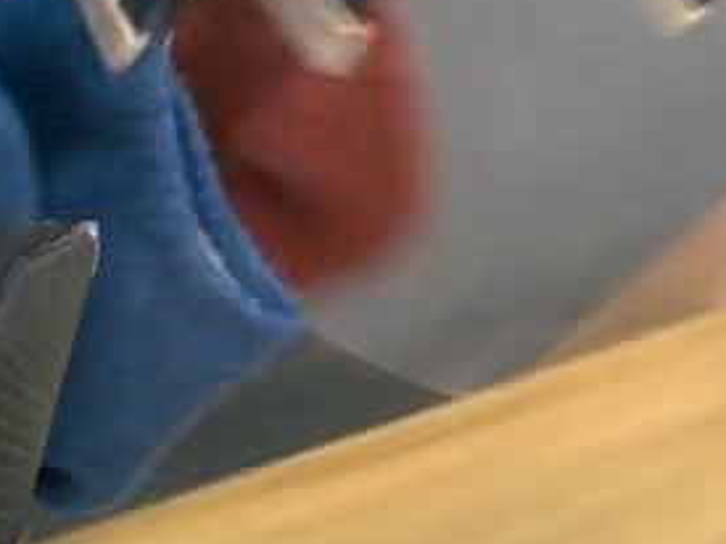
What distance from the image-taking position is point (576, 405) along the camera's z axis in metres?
0.431

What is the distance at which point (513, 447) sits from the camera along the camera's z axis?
0.404 metres

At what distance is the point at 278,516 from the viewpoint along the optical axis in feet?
1.145

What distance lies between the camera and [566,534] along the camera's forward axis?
0.382 m

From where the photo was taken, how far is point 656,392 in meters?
0.452

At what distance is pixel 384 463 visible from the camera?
381mm

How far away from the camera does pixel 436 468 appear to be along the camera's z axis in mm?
385

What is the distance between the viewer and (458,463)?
1.281 ft

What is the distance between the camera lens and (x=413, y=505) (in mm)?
369
